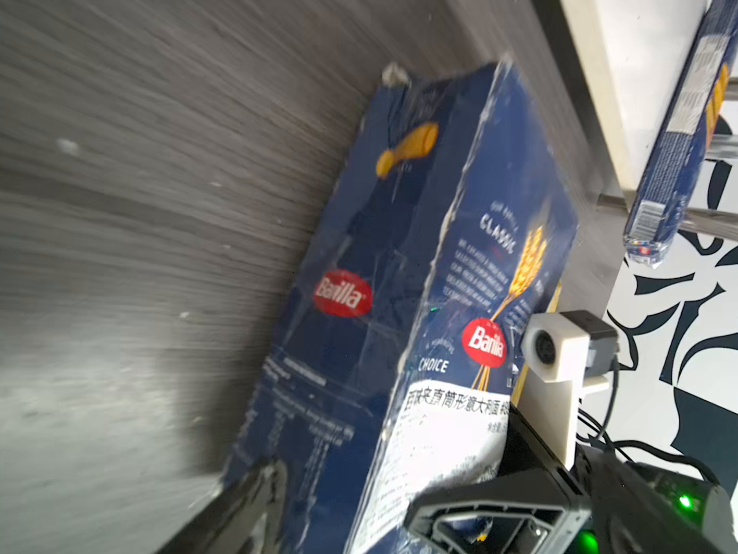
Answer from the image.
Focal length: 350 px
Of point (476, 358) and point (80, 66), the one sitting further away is point (476, 358).
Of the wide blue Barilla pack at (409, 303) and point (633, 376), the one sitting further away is point (633, 376).
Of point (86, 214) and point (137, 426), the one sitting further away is point (137, 426).
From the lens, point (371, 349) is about 132 mm away.
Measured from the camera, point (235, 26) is 126 mm away.
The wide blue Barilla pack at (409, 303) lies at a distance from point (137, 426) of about 108 mm.
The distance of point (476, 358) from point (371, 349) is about 61 mm.
